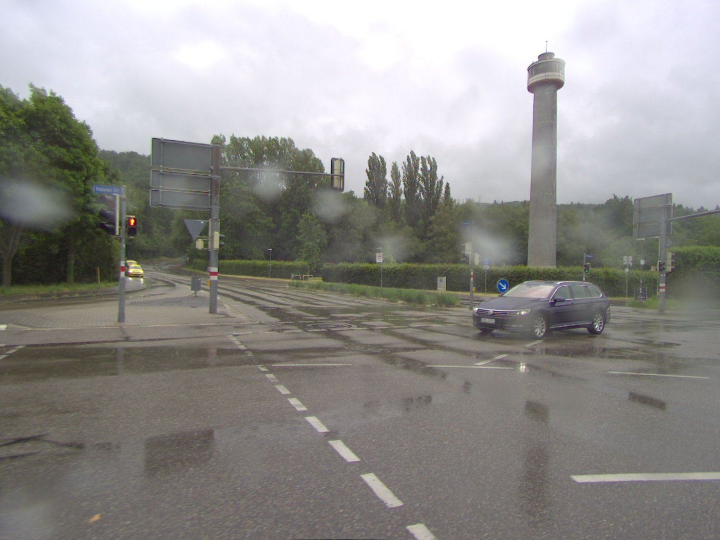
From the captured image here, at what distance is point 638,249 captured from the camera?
64671 mm

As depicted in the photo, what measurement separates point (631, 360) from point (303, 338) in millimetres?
6410

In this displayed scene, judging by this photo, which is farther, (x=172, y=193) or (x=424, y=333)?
(x=172, y=193)

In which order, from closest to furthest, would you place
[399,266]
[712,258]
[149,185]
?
[149,185], [712,258], [399,266]

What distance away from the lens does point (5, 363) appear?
975 inches

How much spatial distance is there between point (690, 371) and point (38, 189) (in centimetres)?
2760

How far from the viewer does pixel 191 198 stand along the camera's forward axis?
16.2m

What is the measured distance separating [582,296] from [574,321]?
119 centimetres

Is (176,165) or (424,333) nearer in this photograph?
(424,333)

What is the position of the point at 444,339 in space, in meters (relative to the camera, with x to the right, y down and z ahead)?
(1.97, 1.58, 10.49)

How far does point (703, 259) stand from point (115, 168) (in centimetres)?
4700

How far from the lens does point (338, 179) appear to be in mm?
18622

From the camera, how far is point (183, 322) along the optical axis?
12.1m

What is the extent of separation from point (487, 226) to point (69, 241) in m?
31.7

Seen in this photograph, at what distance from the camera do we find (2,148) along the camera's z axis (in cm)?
2225

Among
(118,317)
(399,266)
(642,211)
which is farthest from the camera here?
(399,266)

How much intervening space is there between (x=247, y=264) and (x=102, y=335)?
68563 millimetres

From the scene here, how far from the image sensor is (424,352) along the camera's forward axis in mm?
8660

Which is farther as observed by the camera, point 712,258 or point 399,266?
point 399,266

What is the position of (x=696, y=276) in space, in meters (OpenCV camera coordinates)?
(25.30, 0.45, 34.47)

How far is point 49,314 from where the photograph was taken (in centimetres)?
1264

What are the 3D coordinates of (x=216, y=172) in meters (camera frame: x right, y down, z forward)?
(-5.30, -3.45, 16.13)

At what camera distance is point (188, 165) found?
16.1 m
